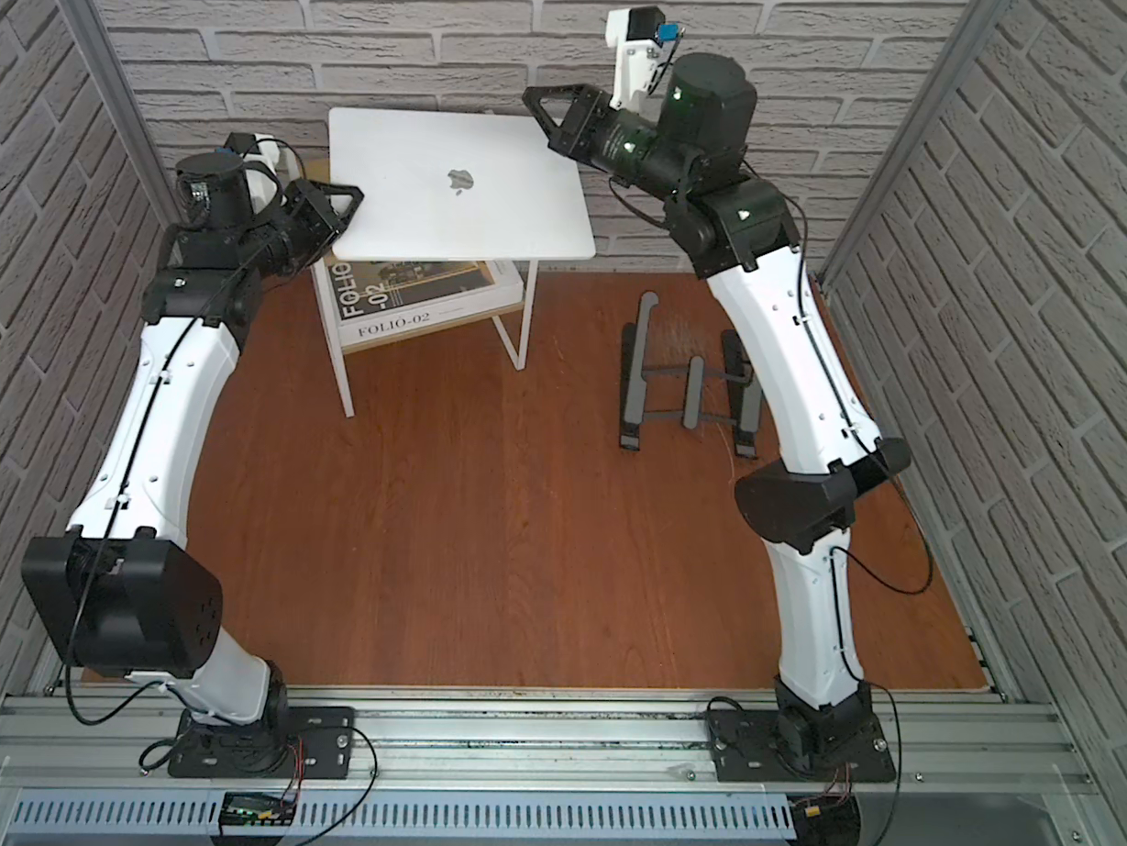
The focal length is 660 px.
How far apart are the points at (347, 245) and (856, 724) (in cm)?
71.4
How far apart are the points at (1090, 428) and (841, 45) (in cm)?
57.3
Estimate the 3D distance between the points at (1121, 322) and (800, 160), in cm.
49.9
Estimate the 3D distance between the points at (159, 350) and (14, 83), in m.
0.50
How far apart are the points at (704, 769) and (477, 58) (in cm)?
94.0
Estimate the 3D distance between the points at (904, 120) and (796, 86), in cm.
18.7
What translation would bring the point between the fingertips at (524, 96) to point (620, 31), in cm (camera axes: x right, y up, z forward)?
8.3, 3.3, -7.1
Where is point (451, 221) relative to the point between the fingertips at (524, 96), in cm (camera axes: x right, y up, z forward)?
-7.8, -10.7, 11.0
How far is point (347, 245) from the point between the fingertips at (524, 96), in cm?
24.3
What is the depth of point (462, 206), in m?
0.79
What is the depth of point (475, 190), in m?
0.80
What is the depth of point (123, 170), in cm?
102.6
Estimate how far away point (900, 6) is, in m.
0.89
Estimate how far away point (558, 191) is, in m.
0.82
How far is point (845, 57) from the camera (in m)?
0.95
